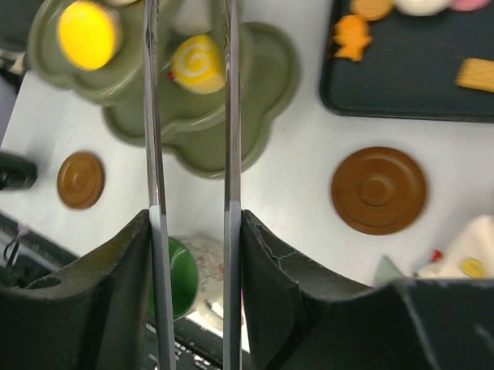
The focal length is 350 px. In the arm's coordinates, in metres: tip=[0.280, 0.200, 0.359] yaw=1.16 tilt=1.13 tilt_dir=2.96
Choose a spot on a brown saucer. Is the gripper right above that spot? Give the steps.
Brown saucer: at (379, 179)
Spot straight below the gripper: (316, 235)
Gap right in the picture ≈ 0.079 m
Gap up in the picture ≈ 0.066 m
Picture right, in the arm's axes = (cos(yaw), sin(yaw)) = (cos(1.16), sin(1.16)) = (0.399, 0.917)
Picture up, in the arm's axes = (-sin(yaw), cos(yaw)) = (-0.917, 0.399)
Move = gap right · picture right + gap up · picture up = 0.079 · (0.399, 0.917) + 0.066 · (-0.917, 0.399) = (-0.029, 0.099) m
Goal = tip + move = (0.280, 0.200) + (-0.029, 0.099) = (0.251, 0.299) m
Length of the move = √((-0.029)² + 0.099²) = 0.103 m
Lined up (within 0.02 m)? 0.103 ≥ 0.02, so no
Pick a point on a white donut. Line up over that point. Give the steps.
White donut: at (419, 1)
Spot straight below the gripper: (316, 235)
Gap right in the picture ≈ 0.142 m
Gap up in the picture ≈ 0.273 m
Picture right, in the arm's axes = (cos(yaw), sin(yaw)) = (cos(1.16), sin(1.16)) = (0.399, 0.917)
Picture up, in the arm's axes = (-sin(yaw), cos(yaw)) = (-0.917, 0.399)
Move = gap right · picture right + gap up · picture up = 0.142 · (0.399, 0.917) + 0.273 · (-0.917, 0.399) = (-0.194, 0.239) m
Goal = tip + move = (0.280, 0.200) + (-0.194, 0.239) = (0.086, 0.439) m
Length of the move = √((-0.194)² + 0.239²) = 0.308 m
Lined up already (within 0.02 m)? 0.308 ≥ 0.02, so no
